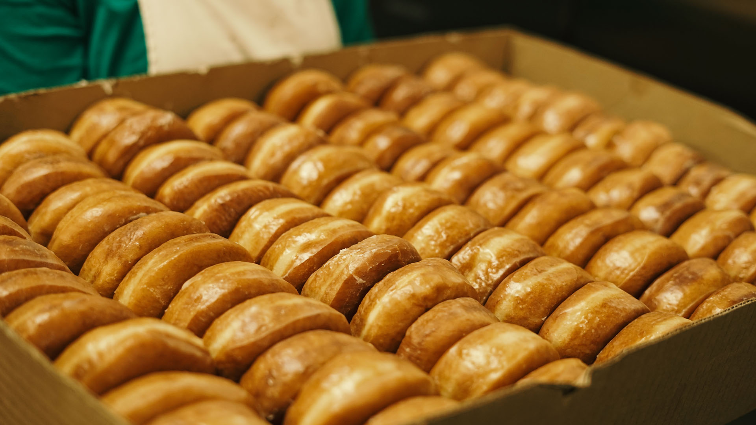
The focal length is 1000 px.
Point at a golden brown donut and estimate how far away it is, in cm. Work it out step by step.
Location: (132, 352)
Endpoints: (53, 363), (202, 346)
Apparent span = sqrt((202 - 53)^2 + (363 - 346)^2) = 150 px
True span ≈ 8.3 cm
Depth = focal length * true span / apparent span = 1000 * 8.3 / 150 = 55.3 cm
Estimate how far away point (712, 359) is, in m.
0.629
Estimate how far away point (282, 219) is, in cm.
70.6
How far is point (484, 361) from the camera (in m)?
0.593
